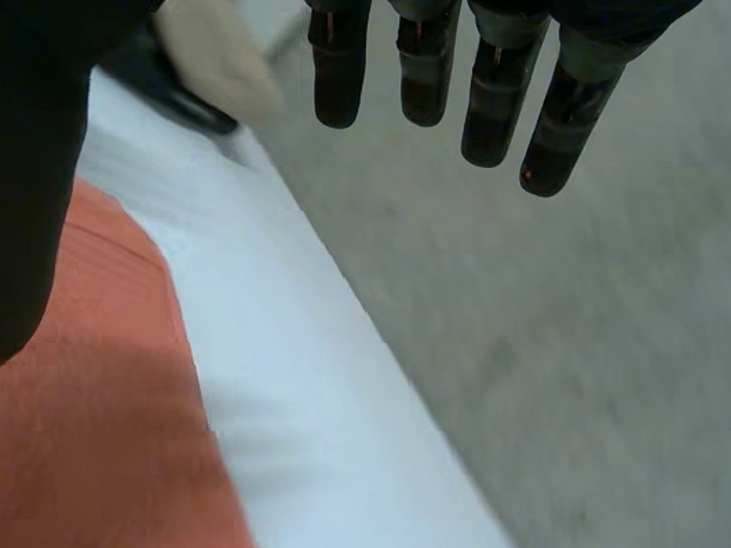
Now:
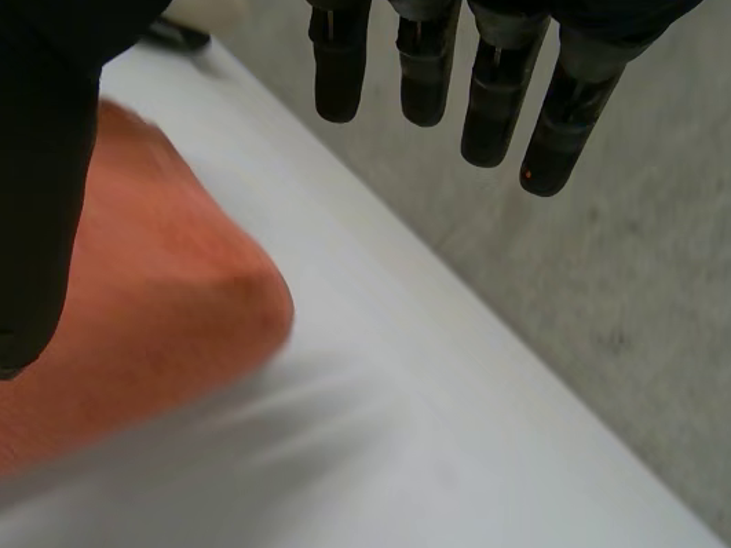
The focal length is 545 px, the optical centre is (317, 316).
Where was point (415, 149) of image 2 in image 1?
[413, 276]
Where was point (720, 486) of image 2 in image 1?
out of view
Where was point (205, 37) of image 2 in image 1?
[235, 123]
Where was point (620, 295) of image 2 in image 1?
[588, 473]
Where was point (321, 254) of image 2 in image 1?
[294, 369]
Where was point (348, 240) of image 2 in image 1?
[327, 357]
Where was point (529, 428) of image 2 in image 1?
out of view
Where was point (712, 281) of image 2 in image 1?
[682, 483]
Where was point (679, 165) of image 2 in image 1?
[665, 359]
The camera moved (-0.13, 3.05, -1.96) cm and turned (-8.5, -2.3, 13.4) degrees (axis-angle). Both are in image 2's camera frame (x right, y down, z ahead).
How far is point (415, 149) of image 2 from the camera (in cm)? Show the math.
In image 1: (413, 276)
Lens distortion: small
Without the rotation = (413, 276) rotated by (8.5, 2.3, -13.4) degrees = (416, 169)
Shift in y = 169 − 149 = 20 px
Pixels from centre = 169 − 316 = -147 px
Depth = (focal length × move down − pixels from centre × move ahead) ÷ shift = (545 × 3.05 − (-147) × (-1.96)) ÷ 20 = (1662.25 − 288.12) ÷ 20 = 1374.13 ÷ 20 = 68.7 cm
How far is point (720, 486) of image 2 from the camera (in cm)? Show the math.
In image 1: out of view, so can't triangulate
Depth ≈ 53.4 cm
